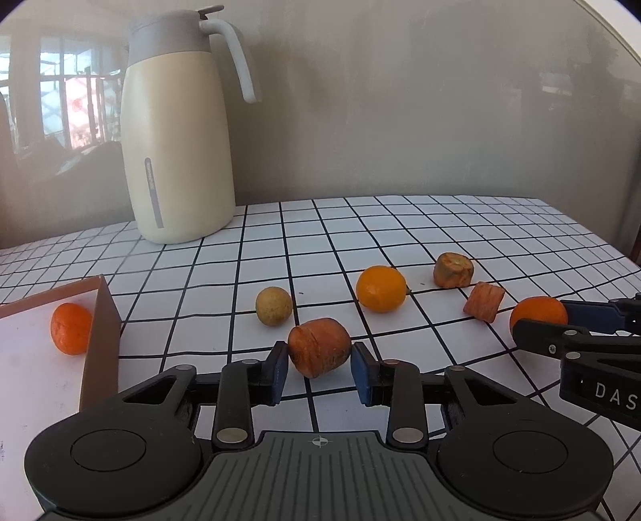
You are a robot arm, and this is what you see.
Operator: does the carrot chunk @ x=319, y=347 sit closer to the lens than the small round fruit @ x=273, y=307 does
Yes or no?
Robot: yes
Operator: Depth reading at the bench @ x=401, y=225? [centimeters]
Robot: 34.9cm
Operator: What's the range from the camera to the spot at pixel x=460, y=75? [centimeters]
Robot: 37.3cm
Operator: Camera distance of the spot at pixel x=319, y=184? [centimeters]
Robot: 44.5cm
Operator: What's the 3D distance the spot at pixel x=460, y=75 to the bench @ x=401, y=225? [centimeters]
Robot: 30.2cm
